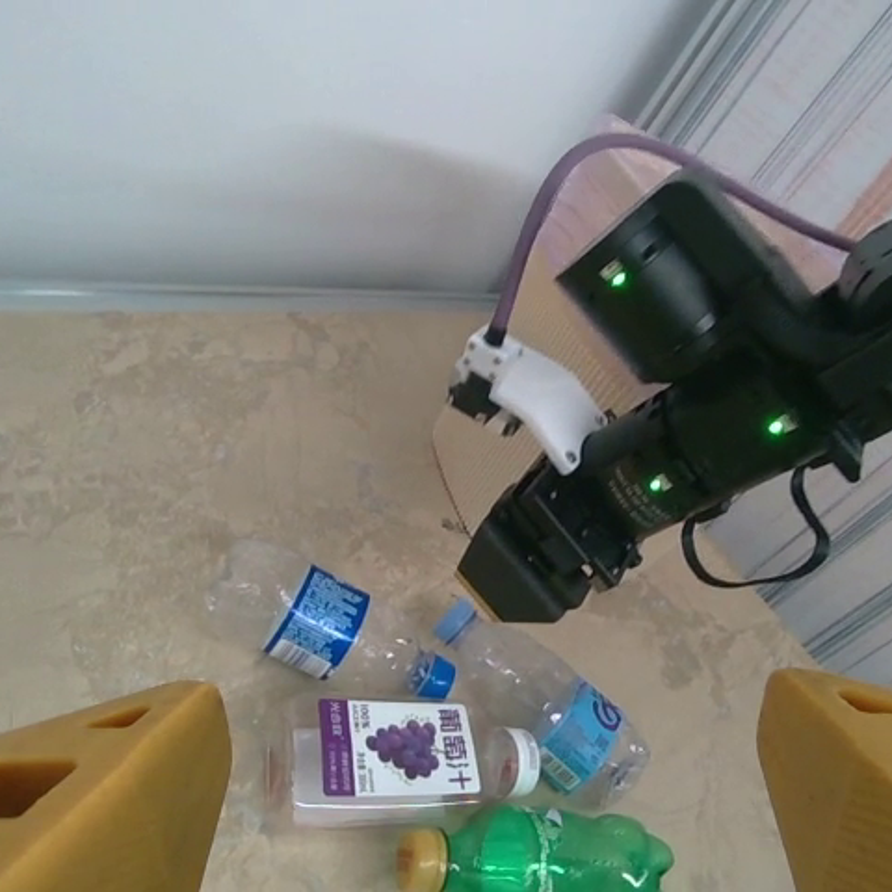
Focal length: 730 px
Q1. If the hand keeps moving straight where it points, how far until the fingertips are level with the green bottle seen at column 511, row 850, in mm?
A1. about 174 mm

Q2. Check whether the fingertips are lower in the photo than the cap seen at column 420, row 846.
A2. no

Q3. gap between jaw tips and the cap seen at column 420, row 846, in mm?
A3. about 320 mm

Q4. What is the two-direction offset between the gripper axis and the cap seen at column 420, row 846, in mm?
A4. 33 mm to the left / 271 mm down

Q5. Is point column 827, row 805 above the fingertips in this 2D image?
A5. no

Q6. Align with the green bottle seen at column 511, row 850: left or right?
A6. right

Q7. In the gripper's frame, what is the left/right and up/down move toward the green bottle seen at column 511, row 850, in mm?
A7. 14 mm to the right / 283 mm down

